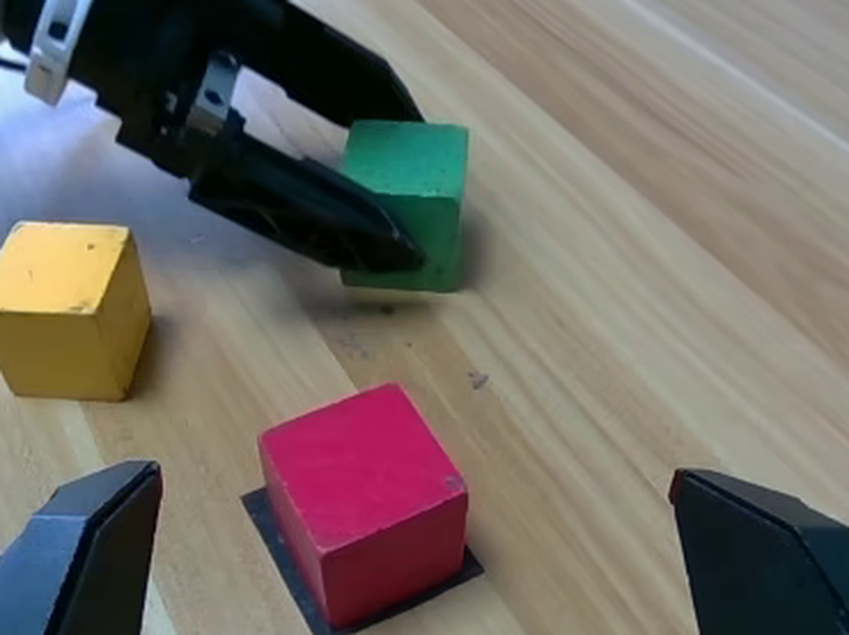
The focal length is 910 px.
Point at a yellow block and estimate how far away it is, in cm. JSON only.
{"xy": [67, 306], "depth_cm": 26.6}
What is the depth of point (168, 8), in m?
0.261
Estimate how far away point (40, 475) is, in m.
0.278
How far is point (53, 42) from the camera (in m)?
0.252
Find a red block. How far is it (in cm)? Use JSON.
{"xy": [359, 491], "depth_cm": 22.0}
